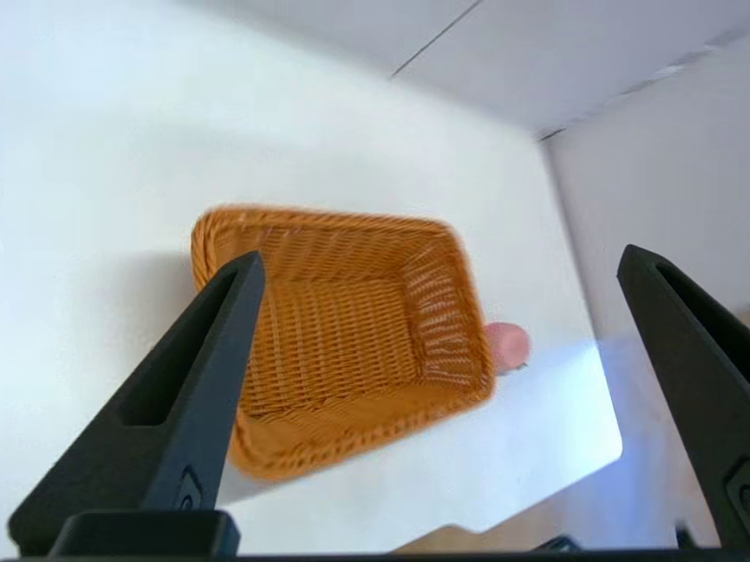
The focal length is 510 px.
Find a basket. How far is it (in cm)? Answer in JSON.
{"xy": [370, 360], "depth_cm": 52.0}
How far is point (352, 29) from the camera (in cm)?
58.2
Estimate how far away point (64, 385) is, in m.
0.336
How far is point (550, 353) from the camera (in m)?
0.784
